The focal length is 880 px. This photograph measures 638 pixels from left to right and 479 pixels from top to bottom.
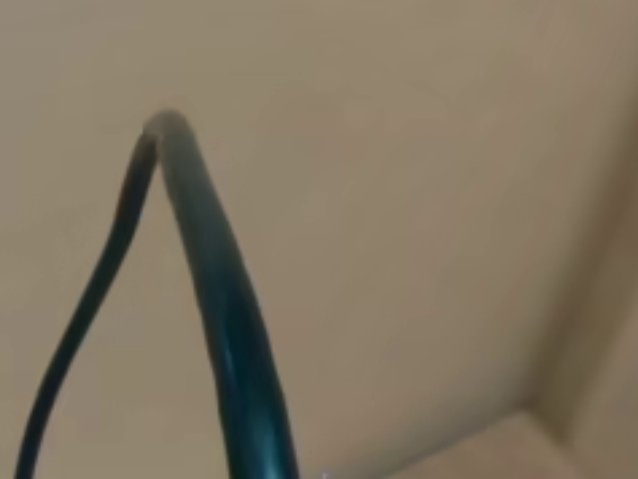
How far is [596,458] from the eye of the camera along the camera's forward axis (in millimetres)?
778

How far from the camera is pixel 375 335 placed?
61.9 cm

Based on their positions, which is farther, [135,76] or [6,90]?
[135,76]

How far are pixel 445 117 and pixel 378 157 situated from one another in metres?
0.048

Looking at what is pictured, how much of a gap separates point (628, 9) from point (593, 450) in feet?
1.341

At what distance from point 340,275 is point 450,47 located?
0.158 metres

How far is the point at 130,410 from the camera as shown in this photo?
0.518 metres

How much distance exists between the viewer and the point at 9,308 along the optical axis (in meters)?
0.424

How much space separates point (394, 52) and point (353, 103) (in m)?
0.034

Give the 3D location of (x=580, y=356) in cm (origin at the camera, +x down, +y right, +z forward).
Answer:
(10.3, 22.9, 76.5)

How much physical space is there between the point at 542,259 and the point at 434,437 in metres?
0.201

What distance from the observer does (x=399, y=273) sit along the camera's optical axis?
58.9 cm

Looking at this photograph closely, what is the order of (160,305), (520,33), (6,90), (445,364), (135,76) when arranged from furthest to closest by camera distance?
(445,364) > (520,33) > (160,305) > (135,76) > (6,90)

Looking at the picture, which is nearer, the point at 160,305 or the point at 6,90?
the point at 6,90

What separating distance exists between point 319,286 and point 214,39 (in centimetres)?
20.1

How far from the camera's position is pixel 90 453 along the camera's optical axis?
523 millimetres

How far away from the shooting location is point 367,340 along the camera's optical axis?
2.031ft

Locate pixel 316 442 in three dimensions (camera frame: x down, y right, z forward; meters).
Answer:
(0.156, -0.002, 0.666)

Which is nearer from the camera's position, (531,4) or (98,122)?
(98,122)

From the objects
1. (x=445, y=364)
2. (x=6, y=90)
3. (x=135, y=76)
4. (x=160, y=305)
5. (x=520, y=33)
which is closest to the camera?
(x=6, y=90)

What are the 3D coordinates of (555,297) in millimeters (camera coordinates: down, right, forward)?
(49, 199, 735)

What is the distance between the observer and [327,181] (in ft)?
1.621

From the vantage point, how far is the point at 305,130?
0.461 m
